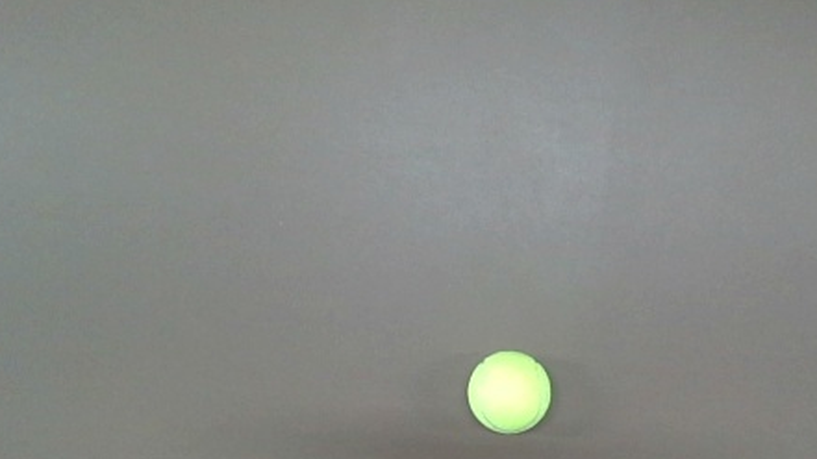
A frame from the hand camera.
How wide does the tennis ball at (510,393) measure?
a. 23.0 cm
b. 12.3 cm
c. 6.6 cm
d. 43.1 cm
c. 6.6 cm
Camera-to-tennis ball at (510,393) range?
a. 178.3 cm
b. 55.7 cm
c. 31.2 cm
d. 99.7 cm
b. 55.7 cm
